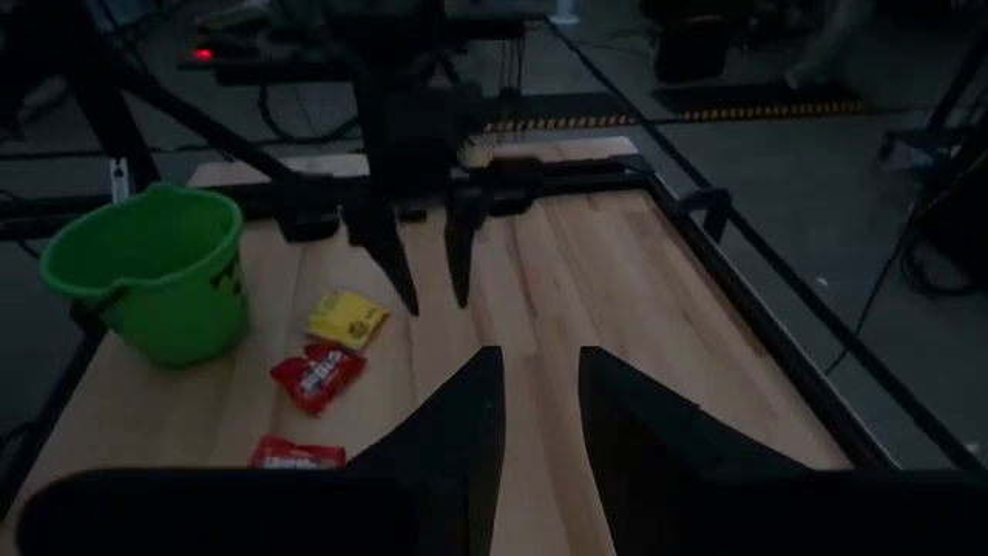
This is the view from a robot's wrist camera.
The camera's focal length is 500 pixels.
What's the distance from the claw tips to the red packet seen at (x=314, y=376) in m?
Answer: The red packet seen at (x=314, y=376) is 0.433 m away.
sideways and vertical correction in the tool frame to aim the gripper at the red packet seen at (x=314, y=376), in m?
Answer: The alignment correction needed for the red packet seen at (x=314, y=376) in the gripper's frame is 0.191 m to the left and 0.204 m down.
